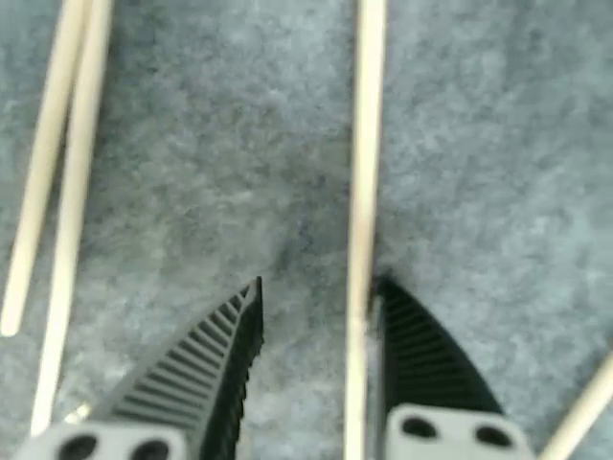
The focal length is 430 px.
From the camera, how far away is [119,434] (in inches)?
2.84

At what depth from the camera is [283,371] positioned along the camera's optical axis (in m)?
0.134

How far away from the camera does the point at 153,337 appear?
0.436 feet

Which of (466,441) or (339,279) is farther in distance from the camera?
(339,279)

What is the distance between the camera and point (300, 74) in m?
0.102

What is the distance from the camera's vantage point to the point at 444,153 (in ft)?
0.347

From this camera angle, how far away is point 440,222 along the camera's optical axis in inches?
4.42

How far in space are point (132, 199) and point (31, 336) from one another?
61mm

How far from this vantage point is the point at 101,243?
12.2 centimetres

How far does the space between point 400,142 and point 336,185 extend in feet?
0.062

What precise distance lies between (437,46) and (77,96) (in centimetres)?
8.6

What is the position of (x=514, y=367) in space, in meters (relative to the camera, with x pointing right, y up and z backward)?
(0.061, -0.039, -0.127)

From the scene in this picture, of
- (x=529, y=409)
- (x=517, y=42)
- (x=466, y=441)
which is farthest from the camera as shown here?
(x=529, y=409)

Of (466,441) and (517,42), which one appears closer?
(466,441)

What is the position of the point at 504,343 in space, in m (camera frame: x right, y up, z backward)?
(0.057, -0.032, -0.125)

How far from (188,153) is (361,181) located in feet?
0.147

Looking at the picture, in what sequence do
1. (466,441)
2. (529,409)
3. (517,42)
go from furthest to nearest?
(529,409), (517,42), (466,441)

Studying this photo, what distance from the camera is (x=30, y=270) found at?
0.127m

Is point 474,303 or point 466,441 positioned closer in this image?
point 466,441

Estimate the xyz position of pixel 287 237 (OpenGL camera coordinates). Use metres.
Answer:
(-0.005, -0.001, -0.117)

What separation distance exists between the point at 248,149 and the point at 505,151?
0.063 metres

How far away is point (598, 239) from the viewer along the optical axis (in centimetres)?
11.1
